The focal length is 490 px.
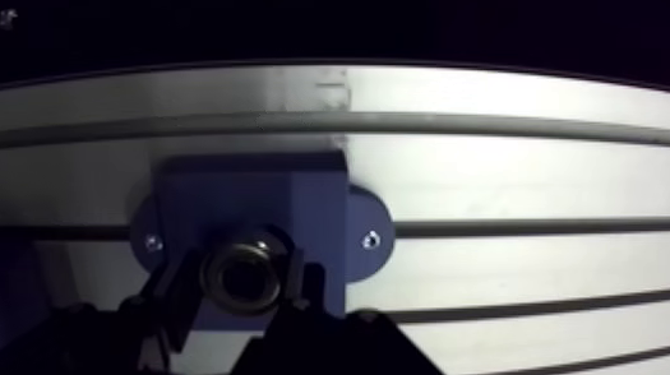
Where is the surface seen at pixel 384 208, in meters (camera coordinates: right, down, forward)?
(0.021, 0.009, 0.208)

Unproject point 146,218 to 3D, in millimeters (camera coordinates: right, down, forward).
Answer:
(-83, 13, 204)

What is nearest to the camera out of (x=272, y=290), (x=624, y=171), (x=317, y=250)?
(x=272, y=290)

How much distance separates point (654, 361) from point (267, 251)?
28.4 cm

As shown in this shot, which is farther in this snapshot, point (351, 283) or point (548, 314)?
point (548, 314)

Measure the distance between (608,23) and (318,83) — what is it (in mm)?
139

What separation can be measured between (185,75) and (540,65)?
0.153m

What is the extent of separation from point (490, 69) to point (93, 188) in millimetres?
184

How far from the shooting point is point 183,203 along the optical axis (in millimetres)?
185

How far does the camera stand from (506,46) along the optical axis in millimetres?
197

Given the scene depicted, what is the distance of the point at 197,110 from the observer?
0.196 metres

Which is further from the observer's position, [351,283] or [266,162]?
[351,283]

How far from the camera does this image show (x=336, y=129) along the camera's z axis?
0.678ft

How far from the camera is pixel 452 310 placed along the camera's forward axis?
246mm

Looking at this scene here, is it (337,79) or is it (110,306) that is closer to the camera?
(337,79)

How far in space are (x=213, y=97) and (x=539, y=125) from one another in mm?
145

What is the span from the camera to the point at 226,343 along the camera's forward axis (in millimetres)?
240

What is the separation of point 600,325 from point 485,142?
0.146 m

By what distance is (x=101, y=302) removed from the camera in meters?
0.228

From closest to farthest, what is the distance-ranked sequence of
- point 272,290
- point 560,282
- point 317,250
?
point 272,290 → point 317,250 → point 560,282

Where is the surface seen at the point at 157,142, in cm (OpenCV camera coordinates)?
(-7.6, -2.0, 20.0)

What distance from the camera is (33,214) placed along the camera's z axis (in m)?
0.209

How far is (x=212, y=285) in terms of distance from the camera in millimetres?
171
